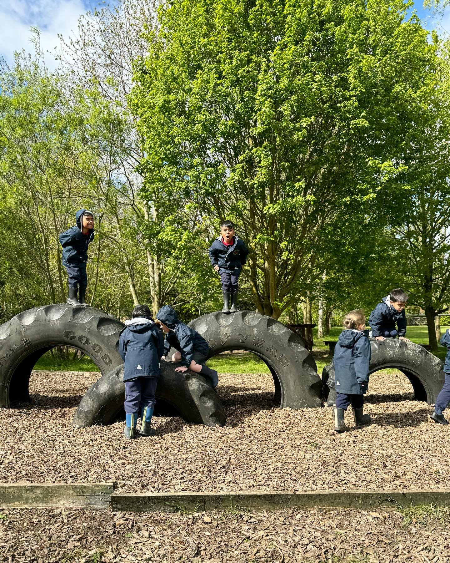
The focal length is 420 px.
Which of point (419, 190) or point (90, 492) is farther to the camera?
point (419, 190)

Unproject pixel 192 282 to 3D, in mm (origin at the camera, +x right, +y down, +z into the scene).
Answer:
(-1050, 25, 13438)

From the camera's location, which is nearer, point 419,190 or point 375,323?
point 375,323

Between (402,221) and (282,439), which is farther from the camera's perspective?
(402,221)

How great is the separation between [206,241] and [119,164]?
4335mm

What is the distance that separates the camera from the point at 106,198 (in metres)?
14.1

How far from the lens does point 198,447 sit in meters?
4.70

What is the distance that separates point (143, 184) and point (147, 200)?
61cm

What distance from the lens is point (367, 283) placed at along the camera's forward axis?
13836 mm

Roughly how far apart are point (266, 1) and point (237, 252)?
1022 cm

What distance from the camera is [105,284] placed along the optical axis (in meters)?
18.5

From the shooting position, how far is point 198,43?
1295cm

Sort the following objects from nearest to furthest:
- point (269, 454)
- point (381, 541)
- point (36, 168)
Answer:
1. point (381, 541)
2. point (269, 454)
3. point (36, 168)

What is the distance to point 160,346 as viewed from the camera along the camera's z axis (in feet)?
17.8

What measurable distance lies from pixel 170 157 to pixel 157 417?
30.0 feet

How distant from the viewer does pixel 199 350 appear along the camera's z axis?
20.3 feet

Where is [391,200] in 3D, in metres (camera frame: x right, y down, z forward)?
(5.40, -2.64, 13.70)

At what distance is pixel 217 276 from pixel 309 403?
315 inches

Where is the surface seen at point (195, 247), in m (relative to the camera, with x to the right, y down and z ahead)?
(-1.00, -1.14, 14.09)

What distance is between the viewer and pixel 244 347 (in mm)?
6496

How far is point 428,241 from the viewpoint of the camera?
56.3ft

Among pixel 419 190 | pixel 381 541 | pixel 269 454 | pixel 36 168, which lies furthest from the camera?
pixel 419 190

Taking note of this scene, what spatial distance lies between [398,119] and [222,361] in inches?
407
